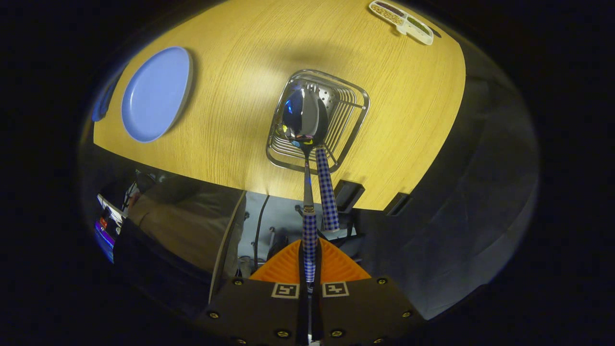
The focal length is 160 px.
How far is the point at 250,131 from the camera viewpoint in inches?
8.63

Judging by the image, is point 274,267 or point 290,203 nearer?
point 274,267

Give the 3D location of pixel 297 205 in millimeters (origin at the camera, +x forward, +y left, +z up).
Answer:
(1398, 128, -270)

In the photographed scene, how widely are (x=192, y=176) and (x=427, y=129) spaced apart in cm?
49.7

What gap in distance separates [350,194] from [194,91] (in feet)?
1.222

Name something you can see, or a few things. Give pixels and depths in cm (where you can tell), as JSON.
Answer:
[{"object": "small tray", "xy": [402, 21]}, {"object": "square wire cutlery holder", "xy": [353, 115]}, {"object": "checked-handled steel spoon", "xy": [304, 117]}, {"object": "blue plate", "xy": [153, 93]}, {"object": "matching fork", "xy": [325, 185], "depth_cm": 13.9}]

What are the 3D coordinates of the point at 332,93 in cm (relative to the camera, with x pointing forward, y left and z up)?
(19.4, -3.0, 14.1)

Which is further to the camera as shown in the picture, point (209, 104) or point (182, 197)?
point (182, 197)

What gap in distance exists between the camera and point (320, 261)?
0.314 feet

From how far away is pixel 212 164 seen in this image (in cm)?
24.1

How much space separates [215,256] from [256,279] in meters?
0.230

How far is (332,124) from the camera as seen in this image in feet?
0.747

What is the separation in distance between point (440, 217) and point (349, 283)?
828 millimetres

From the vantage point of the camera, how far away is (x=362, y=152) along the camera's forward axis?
0.902 feet

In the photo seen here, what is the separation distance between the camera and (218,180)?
0.264m

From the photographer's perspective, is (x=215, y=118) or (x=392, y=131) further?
(x=392, y=131)

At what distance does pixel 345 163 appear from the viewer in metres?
0.285

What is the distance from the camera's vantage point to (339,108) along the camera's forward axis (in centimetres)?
20.9
